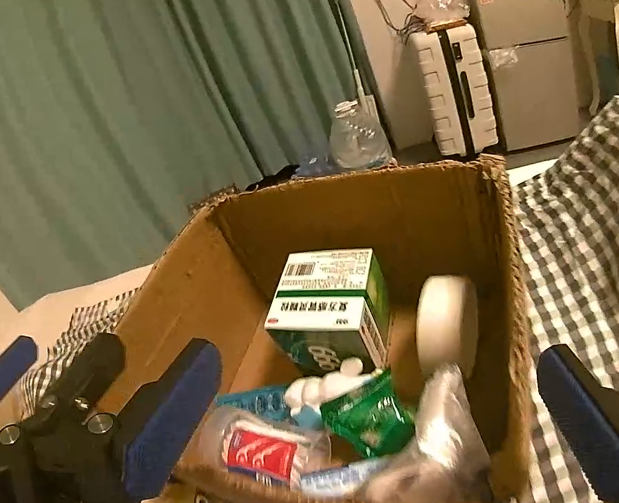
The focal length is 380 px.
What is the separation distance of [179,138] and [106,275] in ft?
2.911

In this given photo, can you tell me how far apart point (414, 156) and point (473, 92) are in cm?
54.9

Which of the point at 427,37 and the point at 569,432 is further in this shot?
the point at 427,37

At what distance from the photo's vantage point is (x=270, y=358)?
1.252 feet

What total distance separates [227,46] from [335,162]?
3.209ft

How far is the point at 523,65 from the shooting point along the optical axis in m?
1.267

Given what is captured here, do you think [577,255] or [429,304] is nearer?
[429,304]

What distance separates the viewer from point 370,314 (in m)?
0.284

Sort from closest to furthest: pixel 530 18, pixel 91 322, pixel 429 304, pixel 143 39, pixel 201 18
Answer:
1. pixel 429 304
2. pixel 91 322
3. pixel 530 18
4. pixel 143 39
5. pixel 201 18

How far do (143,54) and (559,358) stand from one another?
199.3 centimetres

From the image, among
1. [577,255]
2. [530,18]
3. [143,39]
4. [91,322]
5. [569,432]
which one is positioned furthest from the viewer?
[143,39]

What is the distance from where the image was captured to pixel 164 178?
157.9 cm

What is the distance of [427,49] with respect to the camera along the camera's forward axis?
4.312 feet

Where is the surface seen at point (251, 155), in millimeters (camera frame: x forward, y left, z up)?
(2258, 363, 575)

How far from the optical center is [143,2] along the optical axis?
1529 millimetres

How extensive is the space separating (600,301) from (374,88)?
1838 mm

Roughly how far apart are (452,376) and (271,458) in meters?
0.143

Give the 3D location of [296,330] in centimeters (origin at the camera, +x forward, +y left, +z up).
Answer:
(27.9, 1.1, -5.9)

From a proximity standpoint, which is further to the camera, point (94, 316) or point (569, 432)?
point (94, 316)

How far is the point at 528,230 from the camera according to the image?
0.329 meters

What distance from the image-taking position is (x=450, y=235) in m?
0.284

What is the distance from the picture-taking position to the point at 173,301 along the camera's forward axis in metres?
0.317

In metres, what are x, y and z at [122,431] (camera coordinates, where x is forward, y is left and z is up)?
(0.072, 0.044, -0.040)
